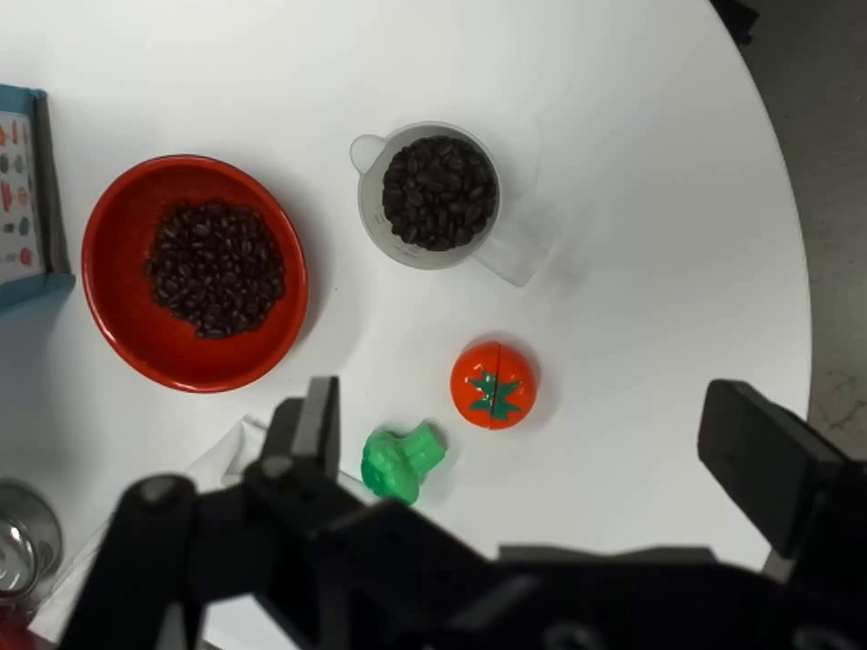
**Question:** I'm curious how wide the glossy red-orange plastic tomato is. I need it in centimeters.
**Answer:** 5.8cm wide.

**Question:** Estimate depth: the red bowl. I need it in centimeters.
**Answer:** Somewhere near 48.3cm.

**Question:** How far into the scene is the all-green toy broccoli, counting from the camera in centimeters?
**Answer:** The camera is 46.0cm from the all-green toy broccoli.

